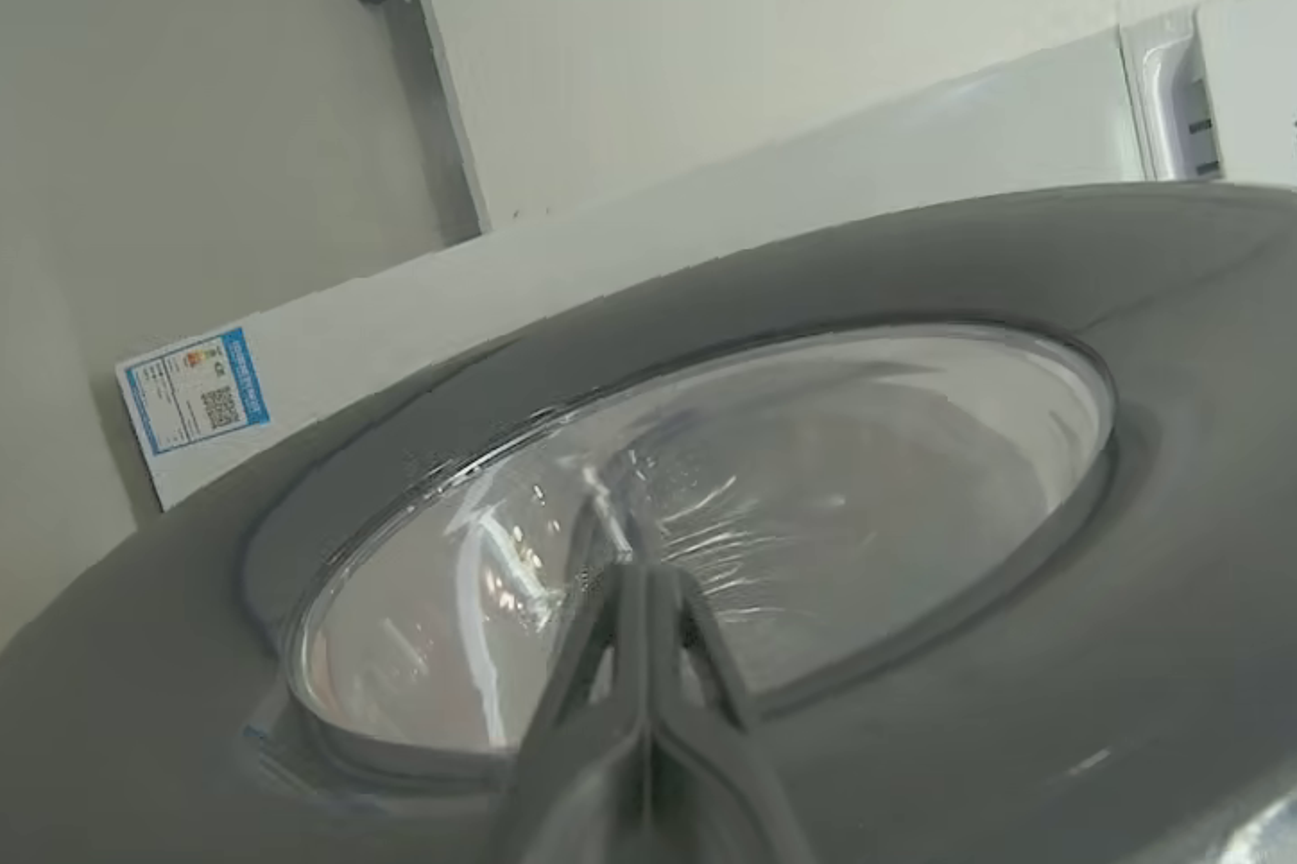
Side to side, the width of the blue-edged label at (197,388) is about 2.8 inches.
The blue-edged label at (197,388) has a depth from the camera of 24.2 inches.
